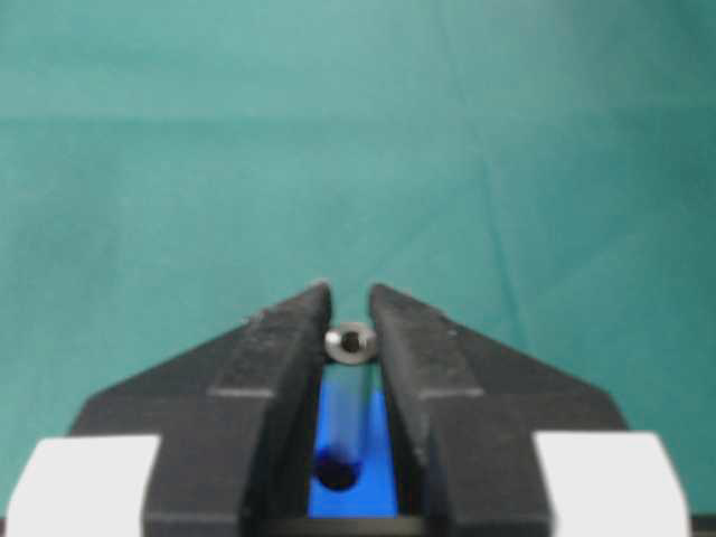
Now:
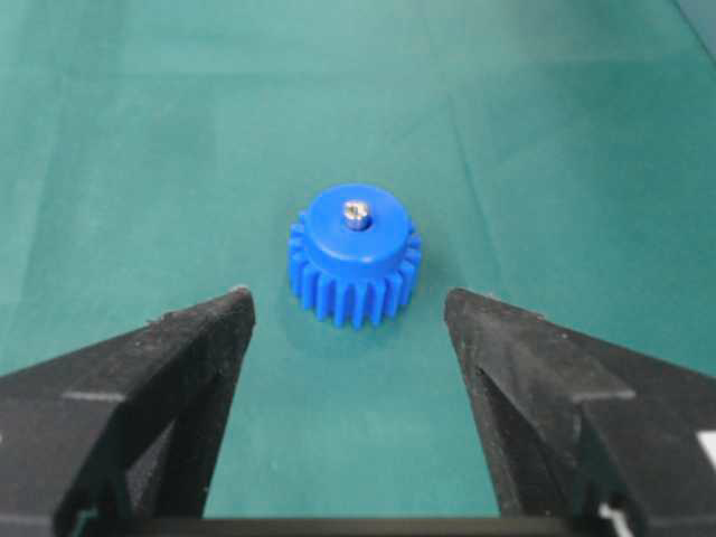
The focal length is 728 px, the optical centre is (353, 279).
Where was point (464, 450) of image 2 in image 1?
out of view
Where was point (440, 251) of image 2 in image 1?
hidden
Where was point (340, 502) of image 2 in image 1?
out of view
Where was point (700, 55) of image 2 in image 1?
out of view
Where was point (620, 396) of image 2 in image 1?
on the gripper
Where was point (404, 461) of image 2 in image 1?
out of view
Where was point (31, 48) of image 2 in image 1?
out of view
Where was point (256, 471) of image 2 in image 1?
out of view
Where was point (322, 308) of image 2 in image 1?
out of view
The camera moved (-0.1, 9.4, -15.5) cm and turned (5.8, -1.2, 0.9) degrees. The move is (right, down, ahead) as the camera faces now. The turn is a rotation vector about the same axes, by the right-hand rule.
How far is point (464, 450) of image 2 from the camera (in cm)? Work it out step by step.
In image 1: out of view, so can't triangulate
Depth by eye ≈ 32.4 cm
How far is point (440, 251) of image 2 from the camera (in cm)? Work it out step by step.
In image 1: hidden, so can't triangulate
Depth by eye ≈ 39.6 cm
